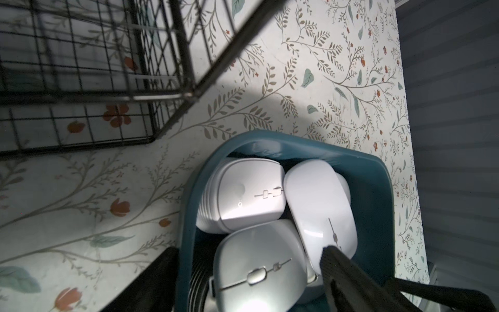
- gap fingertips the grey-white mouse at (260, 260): 0.8 in
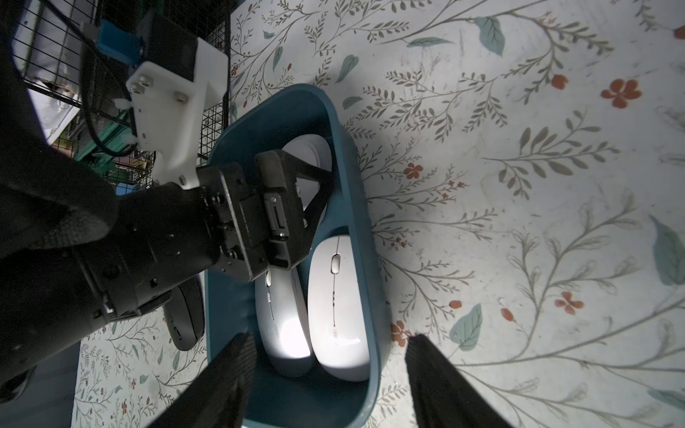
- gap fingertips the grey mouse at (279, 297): 5.9 in
